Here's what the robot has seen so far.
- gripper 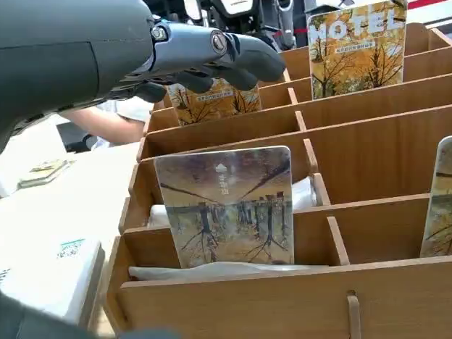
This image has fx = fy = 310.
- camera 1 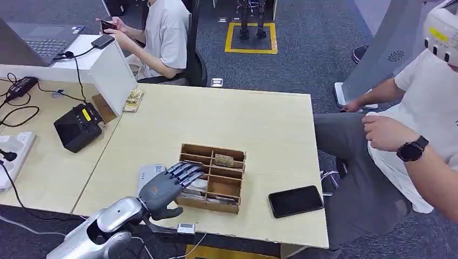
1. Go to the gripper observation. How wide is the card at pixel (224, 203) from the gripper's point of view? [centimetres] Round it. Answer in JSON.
{"value_cm": 5}
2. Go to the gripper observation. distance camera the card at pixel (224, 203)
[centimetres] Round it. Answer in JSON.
{"value_cm": 12}
